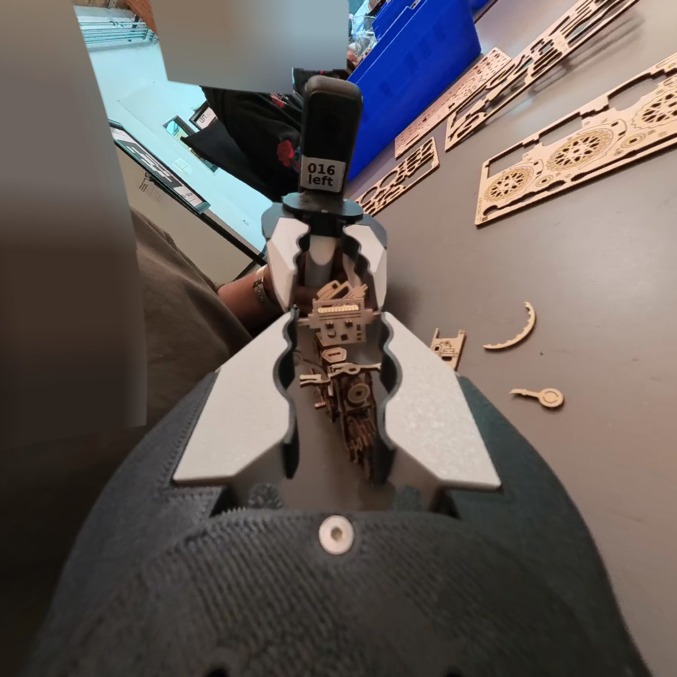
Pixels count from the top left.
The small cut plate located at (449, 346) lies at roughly 7 inches from the camera.
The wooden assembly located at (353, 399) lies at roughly 6 inches from the camera.
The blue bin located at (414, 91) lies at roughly 18 inches from the camera.
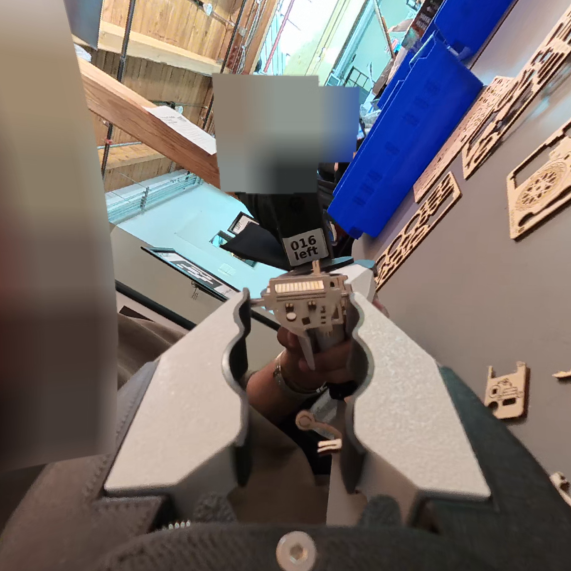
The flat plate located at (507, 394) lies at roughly 6 inches from the camera.
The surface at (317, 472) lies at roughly 13 inches from the camera.
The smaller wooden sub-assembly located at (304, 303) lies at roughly 5 inches from the camera.
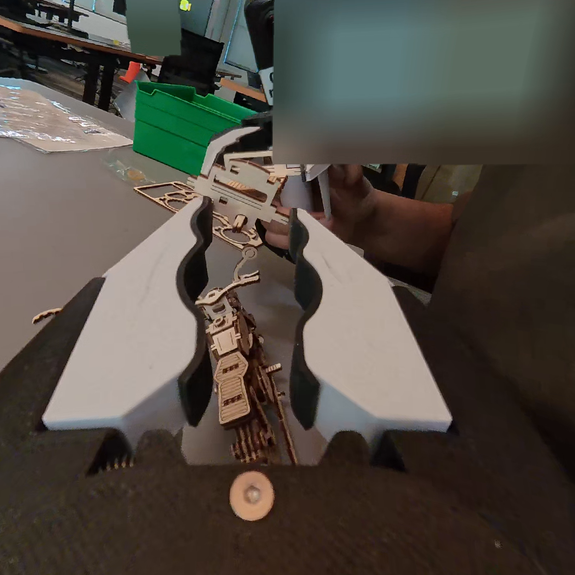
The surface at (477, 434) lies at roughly 3 inches from the camera.
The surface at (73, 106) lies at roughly 25 inches from the camera.
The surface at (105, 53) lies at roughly 91 inches from the camera.
